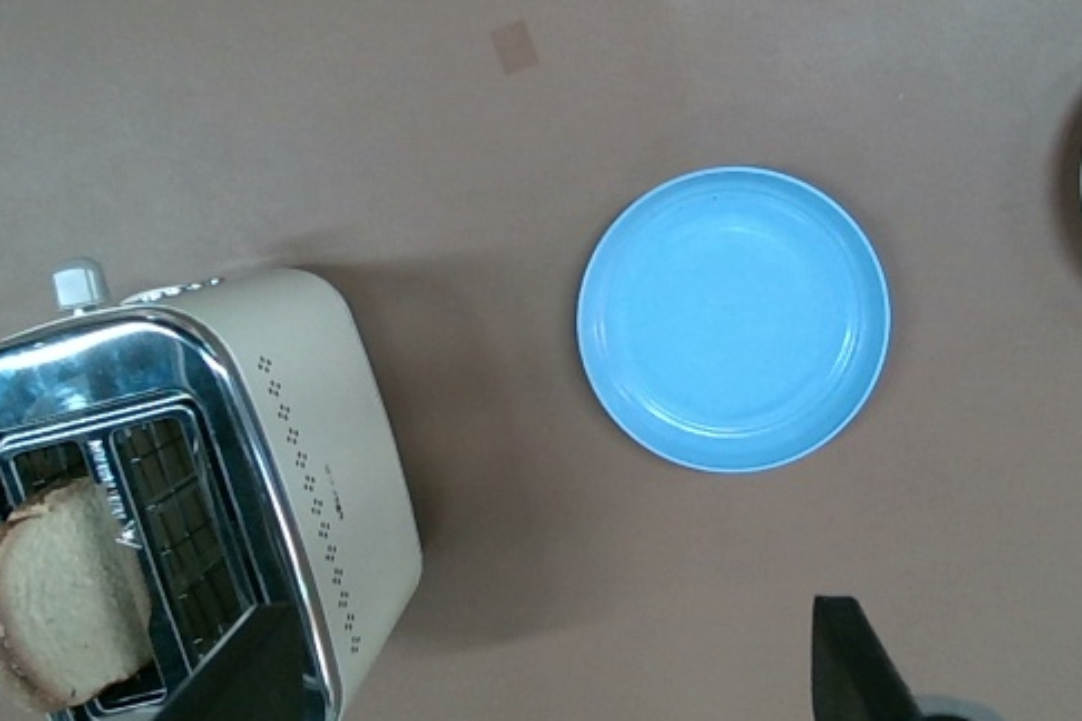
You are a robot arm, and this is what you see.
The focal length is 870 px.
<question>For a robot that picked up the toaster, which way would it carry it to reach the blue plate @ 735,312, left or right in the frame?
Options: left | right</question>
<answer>right</answer>
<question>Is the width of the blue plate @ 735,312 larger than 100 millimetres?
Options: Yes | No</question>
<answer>Yes</answer>
